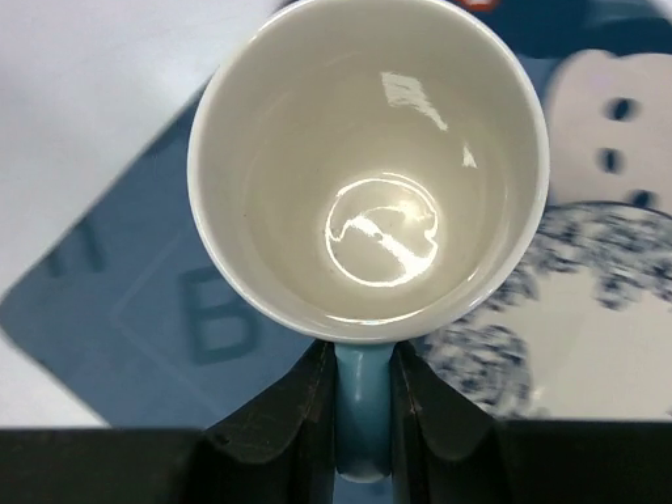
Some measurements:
Between the blue-patterned white plate at pixel (629,339) and the point at (236,254), what's the distance? Round it. Write numbers in words.
Twenty-eight centimetres.

Distance of the blue-patterned white plate at pixel (629,339) from the lens? Round it. Write numbers in words.
Thirty-one centimetres.

So how far away from us is the mug at pixel (367,156) in this picture? Round it. Write numbers in words.
Sixteen centimetres.

Any idea how far the mug at pixel (367,156) is from the point at (97,186)? Round it. Write numbers in words.
Twenty-one centimetres.

In this image, which is closer: the point at (239,275) or the point at (388,172)?
The point at (239,275).

The point at (642,262) is it farther from camera than the point at (236,254)? Yes or no?
Yes.

What's the camera's distance to the point at (197,59)? Round it. Write numbers in words.
Thirty-one centimetres.

Report the point-to-point distance between the point at (197,59) and the point at (388,172). Round it. Write numbers in words.
Twenty centimetres.

